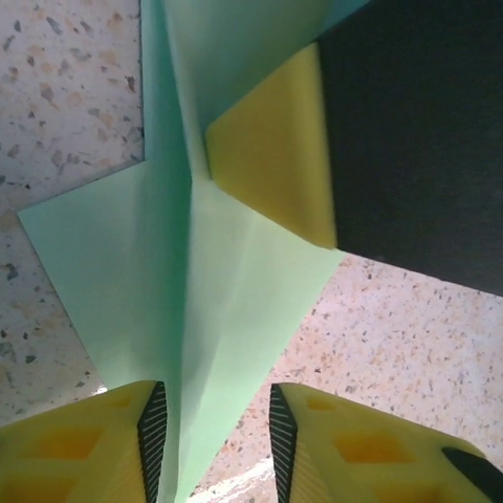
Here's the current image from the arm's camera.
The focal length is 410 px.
sideways move to the plane at column 129, row 262 (metres; positive means right) = -0.023
the plane at column 129, row 262 forward offset from fingertips along the tool axis (metres) = 0.025
